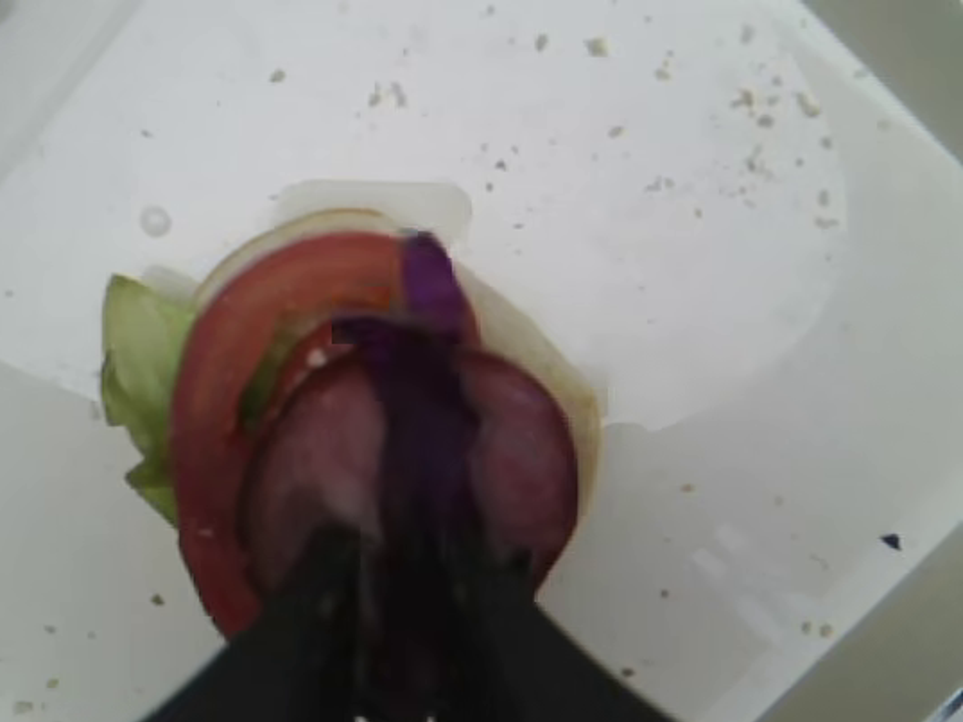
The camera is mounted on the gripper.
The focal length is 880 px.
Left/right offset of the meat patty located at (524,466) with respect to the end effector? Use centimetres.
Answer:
Right: 2.2 centimetres
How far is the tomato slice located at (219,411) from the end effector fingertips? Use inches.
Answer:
2.1 inches
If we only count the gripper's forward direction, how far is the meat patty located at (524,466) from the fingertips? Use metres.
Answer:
0.033 metres
